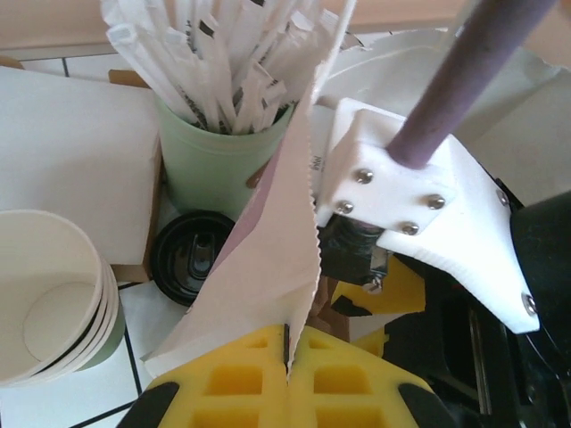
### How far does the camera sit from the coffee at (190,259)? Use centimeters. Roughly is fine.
about 34 centimeters

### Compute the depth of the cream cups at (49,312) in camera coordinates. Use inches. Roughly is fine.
about 10 inches

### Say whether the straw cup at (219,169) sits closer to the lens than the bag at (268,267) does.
no

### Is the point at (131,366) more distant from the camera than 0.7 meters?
no

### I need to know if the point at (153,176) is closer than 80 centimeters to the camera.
yes

